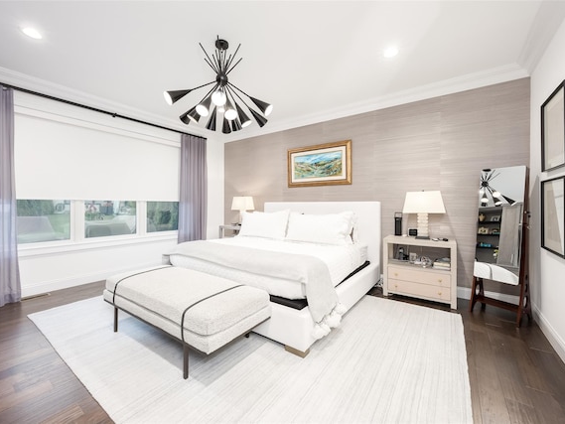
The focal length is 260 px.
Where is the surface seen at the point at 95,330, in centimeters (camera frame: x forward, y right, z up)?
(232, -172, -109)

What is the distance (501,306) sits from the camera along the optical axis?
8.99ft

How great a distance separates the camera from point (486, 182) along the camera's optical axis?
2.97 metres

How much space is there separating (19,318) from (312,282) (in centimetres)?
296

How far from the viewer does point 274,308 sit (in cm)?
212

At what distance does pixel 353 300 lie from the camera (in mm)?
2900

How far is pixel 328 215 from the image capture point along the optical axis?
355 cm

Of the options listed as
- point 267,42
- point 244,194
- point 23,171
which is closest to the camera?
point 267,42

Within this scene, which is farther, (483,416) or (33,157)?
(33,157)

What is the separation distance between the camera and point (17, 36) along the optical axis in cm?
226

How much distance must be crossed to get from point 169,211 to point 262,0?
384 cm

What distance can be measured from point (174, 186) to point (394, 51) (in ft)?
12.9

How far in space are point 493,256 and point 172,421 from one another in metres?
3.24

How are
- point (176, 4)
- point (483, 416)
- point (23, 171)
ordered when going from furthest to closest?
point (23, 171)
point (176, 4)
point (483, 416)

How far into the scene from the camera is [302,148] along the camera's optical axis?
4.48 metres

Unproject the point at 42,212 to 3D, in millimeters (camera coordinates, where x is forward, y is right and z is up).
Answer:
(3304, -3182, 0)

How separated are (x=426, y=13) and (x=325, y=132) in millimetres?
2247

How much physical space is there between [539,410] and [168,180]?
197 inches

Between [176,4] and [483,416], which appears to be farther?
[176,4]

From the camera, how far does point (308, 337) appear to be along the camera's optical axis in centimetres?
200

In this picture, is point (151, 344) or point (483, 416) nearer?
point (483, 416)

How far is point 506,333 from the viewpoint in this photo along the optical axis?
7.88 ft

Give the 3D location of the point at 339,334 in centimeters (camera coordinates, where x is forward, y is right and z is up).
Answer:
(234, 50, -109)
